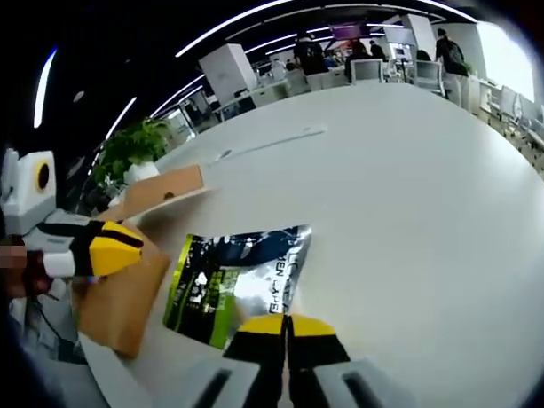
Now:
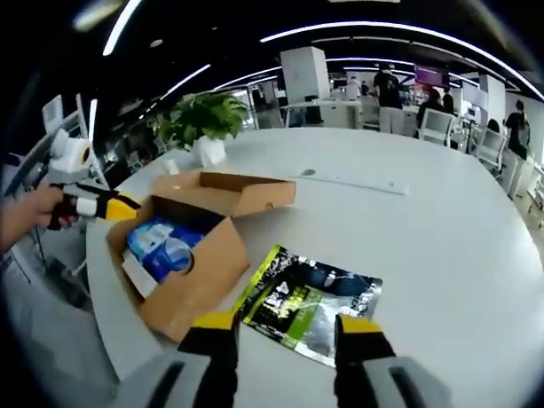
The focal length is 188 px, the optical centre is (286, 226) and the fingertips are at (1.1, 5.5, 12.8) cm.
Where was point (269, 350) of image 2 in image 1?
[200, 353]
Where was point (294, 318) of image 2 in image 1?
[216, 310]
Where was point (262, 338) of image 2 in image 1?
[191, 343]
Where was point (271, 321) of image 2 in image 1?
[196, 321]
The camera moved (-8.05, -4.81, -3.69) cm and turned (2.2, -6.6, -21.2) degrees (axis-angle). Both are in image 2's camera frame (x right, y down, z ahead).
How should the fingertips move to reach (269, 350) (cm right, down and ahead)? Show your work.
In image 1: (200, 353)
Lens distortion: too large to triangulate
Depth by eye ≈ 16.8 cm
Right of the camera ≈ -1.8 cm
Down from the camera ≈ 13.3 cm
Offset = (right, down, depth) - fingertips = (-1.8, 13.3, 16.8) - (1.1, 5.5, 12.8) = (-2.9, 7.8, 4.0) cm
Is that point where the fingertips would close? no
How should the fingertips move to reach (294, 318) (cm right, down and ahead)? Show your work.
In image 1: (216, 310)
Lens distortion: too large to triangulate
Depth by eye ≈ 19.2 cm
Right of the camera ≈ 0.8 cm
Down from the camera ≈ 10.3 cm
Offset = (right, down, depth) - fingertips = (0.8, 10.3, 19.2) - (1.1, 5.5, 12.8) = (-0.3, 4.8, 6.4) cm
Is that point where the fingertips would close? no
